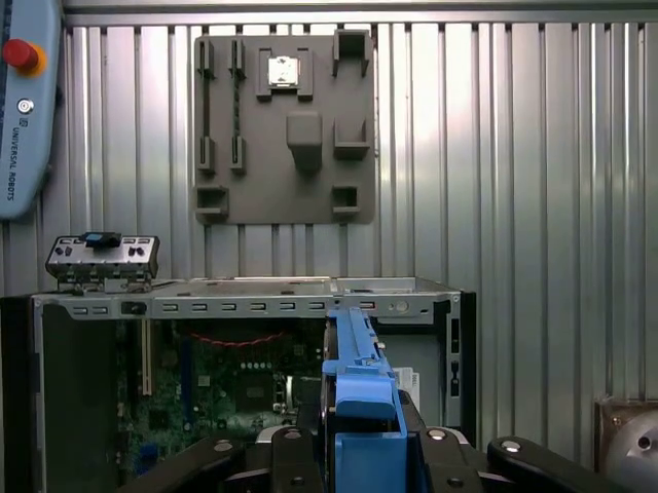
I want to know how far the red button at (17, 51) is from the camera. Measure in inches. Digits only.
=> 16.3
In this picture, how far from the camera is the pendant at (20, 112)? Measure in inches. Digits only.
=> 17.1
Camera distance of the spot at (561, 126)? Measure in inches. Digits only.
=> 18.8
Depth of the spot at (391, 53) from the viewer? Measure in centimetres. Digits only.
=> 47.4
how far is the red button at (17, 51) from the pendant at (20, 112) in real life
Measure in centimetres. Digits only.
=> 6.0
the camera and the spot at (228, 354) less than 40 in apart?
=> yes
